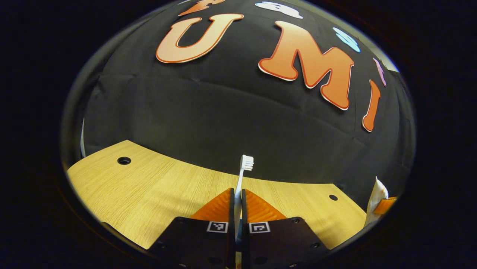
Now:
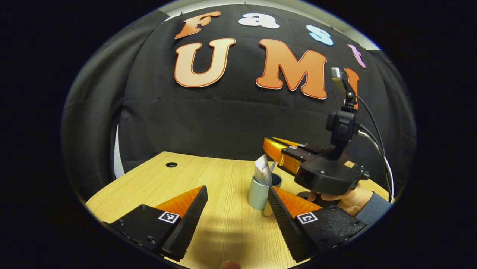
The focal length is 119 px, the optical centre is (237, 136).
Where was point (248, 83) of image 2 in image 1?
[245, 64]
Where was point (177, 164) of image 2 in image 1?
[131, 162]
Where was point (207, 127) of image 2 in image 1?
[175, 119]
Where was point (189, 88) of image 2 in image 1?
[167, 65]
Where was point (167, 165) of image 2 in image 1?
[119, 160]
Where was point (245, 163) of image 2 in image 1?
[219, 176]
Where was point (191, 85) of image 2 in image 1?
[169, 61]
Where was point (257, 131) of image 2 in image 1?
[245, 135]
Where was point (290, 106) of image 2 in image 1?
[300, 109]
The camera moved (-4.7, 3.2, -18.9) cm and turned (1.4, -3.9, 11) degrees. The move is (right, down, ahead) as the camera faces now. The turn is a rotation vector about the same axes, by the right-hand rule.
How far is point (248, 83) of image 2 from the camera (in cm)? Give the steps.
In image 1: (245, 64)
Lens distortion: too large to triangulate
Depth ≈ 49.6 cm
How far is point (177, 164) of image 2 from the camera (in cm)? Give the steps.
In image 1: (131, 162)
Lens distortion: too large to triangulate
Depth ≈ 49.9 cm
